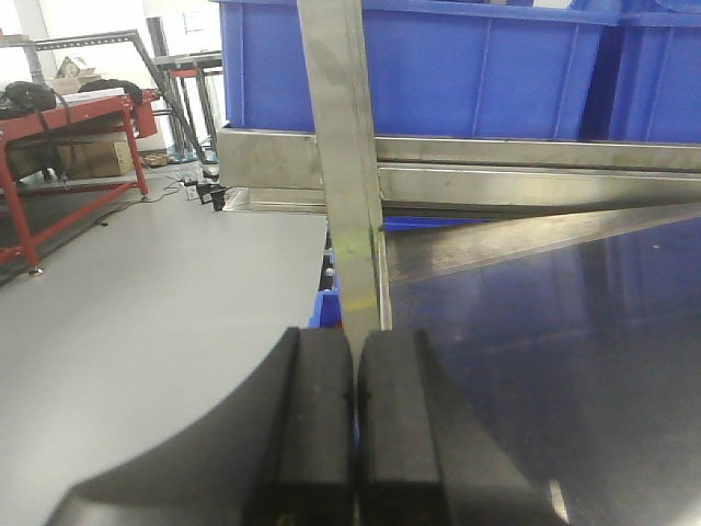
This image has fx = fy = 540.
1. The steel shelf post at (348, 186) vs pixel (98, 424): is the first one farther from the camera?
no
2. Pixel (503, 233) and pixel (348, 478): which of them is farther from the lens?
pixel (503, 233)
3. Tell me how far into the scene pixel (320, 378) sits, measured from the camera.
0.097 m
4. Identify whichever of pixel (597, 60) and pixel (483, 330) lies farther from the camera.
pixel (597, 60)
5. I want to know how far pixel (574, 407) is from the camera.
0.316 m
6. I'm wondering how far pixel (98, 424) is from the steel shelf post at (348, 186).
1.201 m
